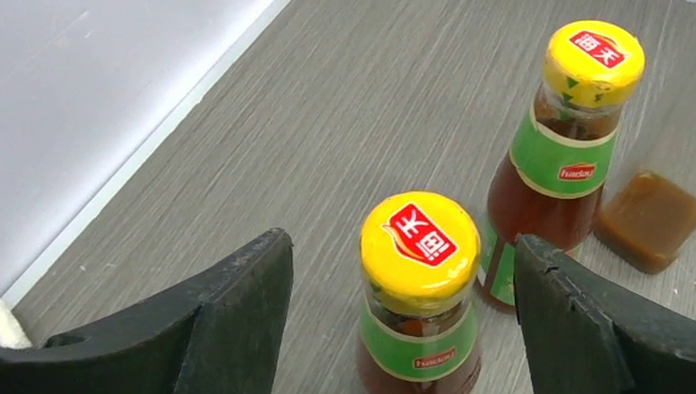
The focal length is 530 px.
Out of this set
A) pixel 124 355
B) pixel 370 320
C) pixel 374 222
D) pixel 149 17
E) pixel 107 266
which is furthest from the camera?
pixel 149 17

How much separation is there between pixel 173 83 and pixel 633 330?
0.43 metres

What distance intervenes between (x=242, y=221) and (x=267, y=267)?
0.25 m

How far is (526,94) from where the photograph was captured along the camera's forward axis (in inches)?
16.08

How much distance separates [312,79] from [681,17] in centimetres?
33.1

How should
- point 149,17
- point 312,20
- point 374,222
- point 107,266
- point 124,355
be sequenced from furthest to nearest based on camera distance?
point 312,20
point 149,17
point 107,266
point 374,222
point 124,355

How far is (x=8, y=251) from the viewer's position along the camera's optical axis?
0.37m

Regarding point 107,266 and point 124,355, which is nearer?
point 124,355

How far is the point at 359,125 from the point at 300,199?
77 mm

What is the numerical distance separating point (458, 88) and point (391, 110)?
5.8cm

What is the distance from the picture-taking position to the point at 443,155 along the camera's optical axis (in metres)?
0.39

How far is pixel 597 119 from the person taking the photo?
177 millimetres

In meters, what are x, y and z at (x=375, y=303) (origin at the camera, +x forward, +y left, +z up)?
(0.155, -0.008, -0.030)

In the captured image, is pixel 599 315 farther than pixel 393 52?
No

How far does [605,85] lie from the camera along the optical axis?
164 mm

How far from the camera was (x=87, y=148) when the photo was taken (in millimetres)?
398

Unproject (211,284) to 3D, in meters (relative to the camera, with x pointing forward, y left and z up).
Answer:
(0.105, 0.025, -0.016)

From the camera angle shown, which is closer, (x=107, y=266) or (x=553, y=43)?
(x=553, y=43)

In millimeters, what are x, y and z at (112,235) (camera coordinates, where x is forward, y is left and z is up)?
(379, 156, -25)

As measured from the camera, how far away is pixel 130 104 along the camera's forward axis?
0.42 m

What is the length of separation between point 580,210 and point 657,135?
80mm

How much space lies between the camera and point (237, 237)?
0.37 meters

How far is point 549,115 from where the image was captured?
0.19 metres
